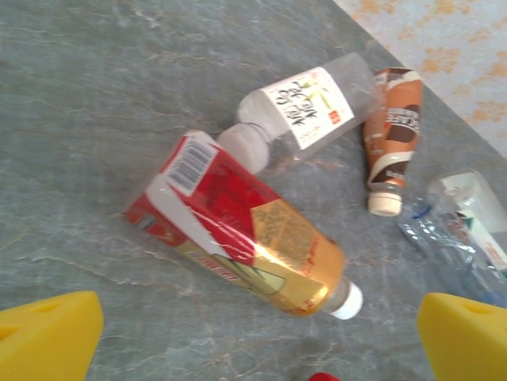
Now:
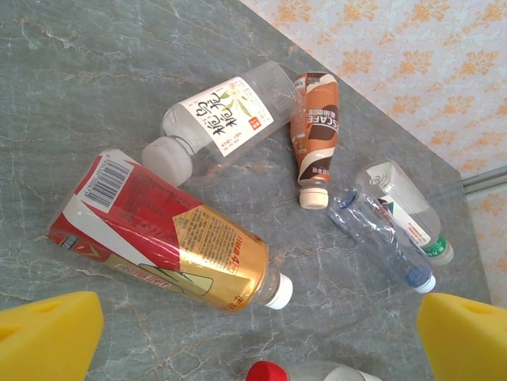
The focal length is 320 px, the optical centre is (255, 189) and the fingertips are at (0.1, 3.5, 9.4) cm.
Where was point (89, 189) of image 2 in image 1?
[173, 169]
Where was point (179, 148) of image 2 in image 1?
[258, 137]
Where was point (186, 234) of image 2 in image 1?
[264, 228]
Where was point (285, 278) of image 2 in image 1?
[354, 287]
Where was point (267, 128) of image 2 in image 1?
[347, 124]
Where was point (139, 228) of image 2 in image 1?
[218, 216]
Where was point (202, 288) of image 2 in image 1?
[272, 288]
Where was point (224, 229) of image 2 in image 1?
[301, 228]
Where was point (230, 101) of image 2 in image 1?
[311, 92]
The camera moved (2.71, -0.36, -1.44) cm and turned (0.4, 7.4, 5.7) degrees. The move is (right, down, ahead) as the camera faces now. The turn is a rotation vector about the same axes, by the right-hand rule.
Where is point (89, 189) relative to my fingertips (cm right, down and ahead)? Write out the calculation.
Same point in image 1: (173, 169)
Lens distortion: small
Corrected for the turn = (173, 169) rotated by (-0.4, -7.4, -5.7) degrees = (126, 181)
Parallax in x = 126 − 89 = 37 px
Pixels from centre = 126 − 255 = -129 px
Depth = (focal length × move right − pixels from centre × move ahead) ÷ parallax = (320 × 2.71 − (-129) × (-1.44)) ÷ 37 = (867.2 − 185.76) ÷ 37 = 681.44 ÷ 37 = 18.4 cm
Right of the camera = (x − centre x) × depth ÷ focal length = (89 − 255) × 18.4 ÷ 320 = -9.5 cm
Down from the camera = (y − centre y) × depth ÷ focal length = (189 − 189) × 18.4 ÷ 320 = 0.0 cm
From the fingertips = (right, down, depth) − fingertips = (-9.5, 0.0, 18.4) − (0.1, 3.5, 9.4) = (-9.6, -3.5, 9.0) cm
Is that point where the fingertips would close? no
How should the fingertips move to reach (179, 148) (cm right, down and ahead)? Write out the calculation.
Same point in image 1: (258, 137)
Lens distortion: small
Corrected for the turn = (258, 137) rotated by (-0.4, -7.4, -5.7) degrees = (211, 141)
Parallax in x = 211 − 179 = 32 px
Pixels from centre = 211 − 255 = -44 px
Depth = (focal length × move right − pixels from centre × move ahead) ÷ parallax = (320 × 2.71 − (-44) × (-1.44)) ÷ 32 = (867.2 − 63.36) ÷ 32 = 803.84 ÷ 32 = 25.1 cm
Right of the camera = (x − centre x) × depth ÷ focal length = (179 − 255) × 25.1 ÷ 320 = -6.0 cm
Down from the camera = (y − centre y) × depth ÷ focal length = (148 − 189) × 25.1 ÷ 320 = -3.2 cm
From the fingertips = (right, down, depth) − fingertips = (-6.0, -3.2, 25.1) − (0.1, 3.5, 9.4) = (-6.1, -6.7, 15.7) cm
Is that point where the fingertips would close? no
